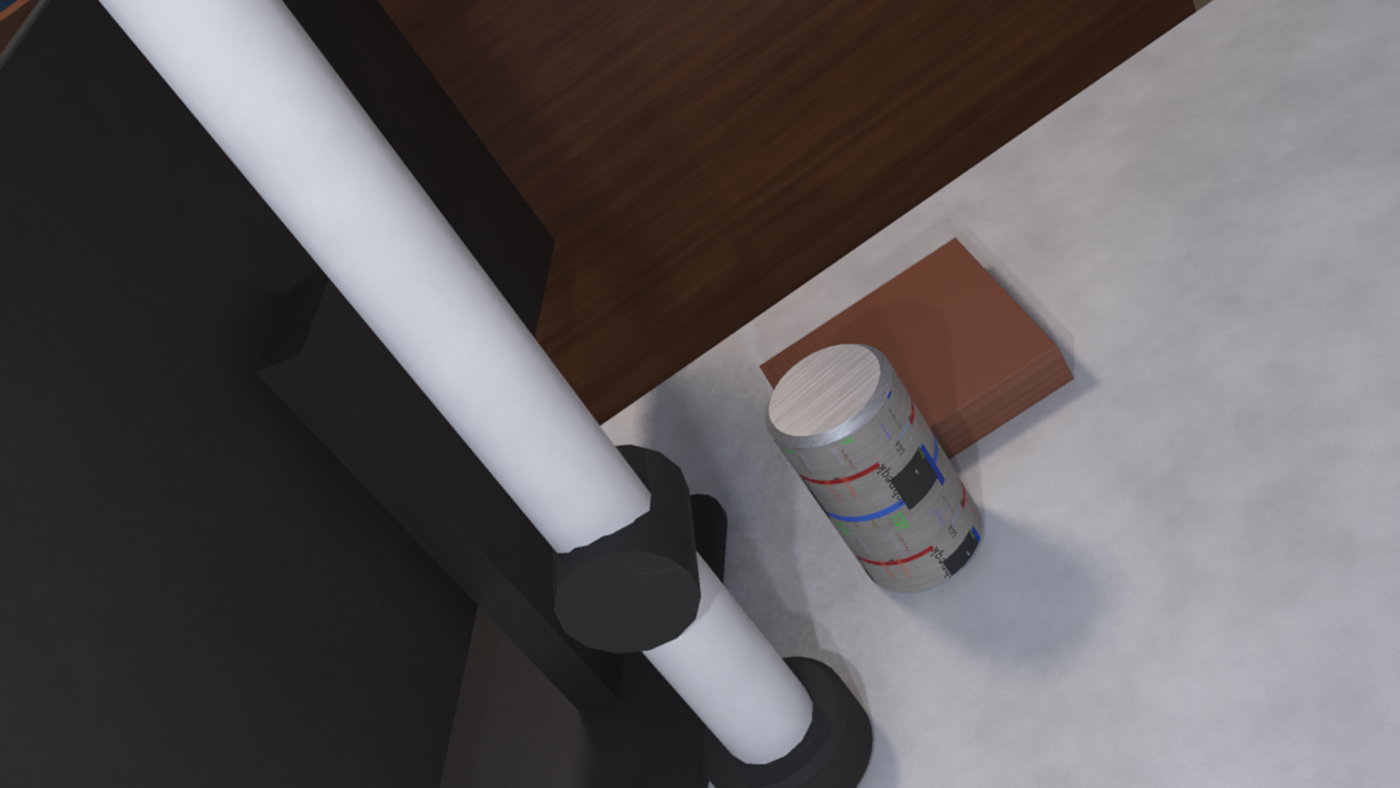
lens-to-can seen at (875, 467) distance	74.0 centimetres
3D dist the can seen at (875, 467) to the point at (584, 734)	22.4 centimetres
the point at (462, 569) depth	77.5 centimetres
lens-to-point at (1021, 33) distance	122.4 centimetres
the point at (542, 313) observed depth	121.2 centimetres
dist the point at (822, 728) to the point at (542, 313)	56.0 centimetres
